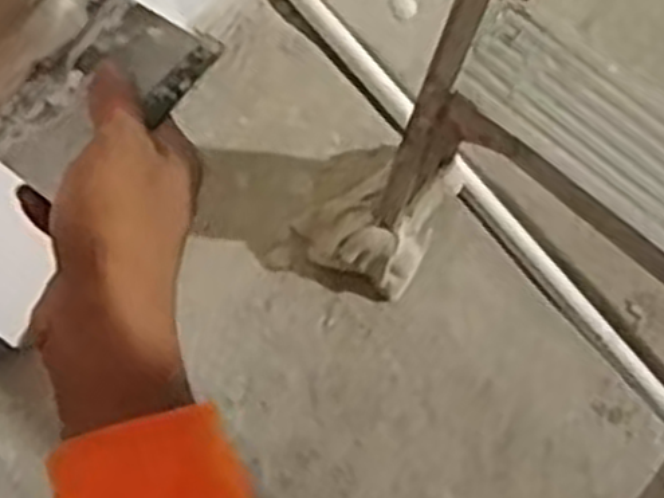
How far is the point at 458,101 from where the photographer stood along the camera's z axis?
633 millimetres

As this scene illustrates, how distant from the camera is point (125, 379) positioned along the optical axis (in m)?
0.395

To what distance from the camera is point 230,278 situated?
2.784 feet

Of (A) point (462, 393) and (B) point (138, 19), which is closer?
(B) point (138, 19)

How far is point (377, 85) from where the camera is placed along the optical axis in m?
0.894

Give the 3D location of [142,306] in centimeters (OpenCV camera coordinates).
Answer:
(-7.1, 2.1, 40.0)

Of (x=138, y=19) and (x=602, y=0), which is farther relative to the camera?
(x=602, y=0)

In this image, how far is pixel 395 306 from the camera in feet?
2.790

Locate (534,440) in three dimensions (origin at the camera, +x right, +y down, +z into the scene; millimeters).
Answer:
(157, 148, 829)

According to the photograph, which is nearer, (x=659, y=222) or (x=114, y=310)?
(x=114, y=310)

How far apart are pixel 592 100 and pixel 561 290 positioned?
0.875 ft

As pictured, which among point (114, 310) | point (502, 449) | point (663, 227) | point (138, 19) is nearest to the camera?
point (114, 310)

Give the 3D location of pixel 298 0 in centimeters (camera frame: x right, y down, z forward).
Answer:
(-2.9, -21.2, 90.3)

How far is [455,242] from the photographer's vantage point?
2.807 ft

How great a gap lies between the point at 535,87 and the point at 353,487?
357 mm

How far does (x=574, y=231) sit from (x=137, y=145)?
510 mm

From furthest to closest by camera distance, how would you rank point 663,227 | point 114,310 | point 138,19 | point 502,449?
point 502,449 → point 663,227 → point 138,19 → point 114,310

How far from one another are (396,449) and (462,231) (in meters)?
0.179

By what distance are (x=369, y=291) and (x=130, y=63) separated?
1.342 ft

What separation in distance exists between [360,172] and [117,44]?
404 mm

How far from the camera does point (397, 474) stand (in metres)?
0.823

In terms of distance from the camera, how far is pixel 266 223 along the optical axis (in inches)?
33.83

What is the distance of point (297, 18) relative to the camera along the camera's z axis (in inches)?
35.47
